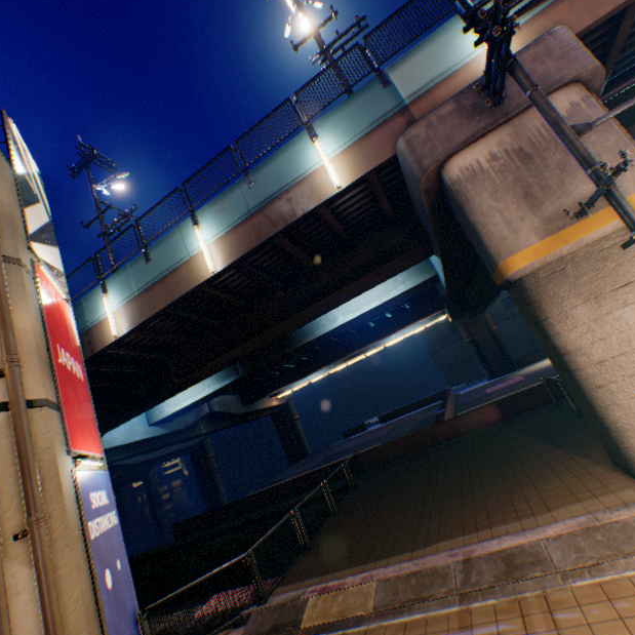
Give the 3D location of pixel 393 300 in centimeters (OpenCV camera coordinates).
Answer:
(425, -98, 1834)

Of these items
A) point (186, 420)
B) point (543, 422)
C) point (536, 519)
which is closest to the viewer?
point (536, 519)

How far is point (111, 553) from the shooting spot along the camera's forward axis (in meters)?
6.77

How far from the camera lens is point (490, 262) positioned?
773 cm

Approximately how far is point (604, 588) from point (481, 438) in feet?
32.3

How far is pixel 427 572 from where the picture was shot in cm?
611

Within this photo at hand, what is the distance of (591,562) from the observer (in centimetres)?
484

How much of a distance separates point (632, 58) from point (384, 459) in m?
17.4

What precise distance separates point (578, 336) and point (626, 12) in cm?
806

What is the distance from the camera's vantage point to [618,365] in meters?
6.29

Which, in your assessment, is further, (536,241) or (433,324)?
(433,324)

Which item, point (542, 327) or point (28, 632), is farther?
point (542, 327)

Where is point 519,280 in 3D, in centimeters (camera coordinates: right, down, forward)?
(444, -81, 718)

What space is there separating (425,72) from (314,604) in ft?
43.9

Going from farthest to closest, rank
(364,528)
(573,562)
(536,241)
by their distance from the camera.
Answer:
(364,528) > (536,241) > (573,562)

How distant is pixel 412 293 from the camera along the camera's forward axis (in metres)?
18.9

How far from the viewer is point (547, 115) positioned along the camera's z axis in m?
5.68

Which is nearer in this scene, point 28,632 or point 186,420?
point 28,632

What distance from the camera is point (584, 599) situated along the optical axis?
437cm

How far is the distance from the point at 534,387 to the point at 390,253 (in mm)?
9071

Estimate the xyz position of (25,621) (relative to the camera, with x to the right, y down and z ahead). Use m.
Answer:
(-3.98, 4.13, 4.46)

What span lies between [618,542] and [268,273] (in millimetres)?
11809

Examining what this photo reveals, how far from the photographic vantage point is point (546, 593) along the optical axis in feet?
15.5
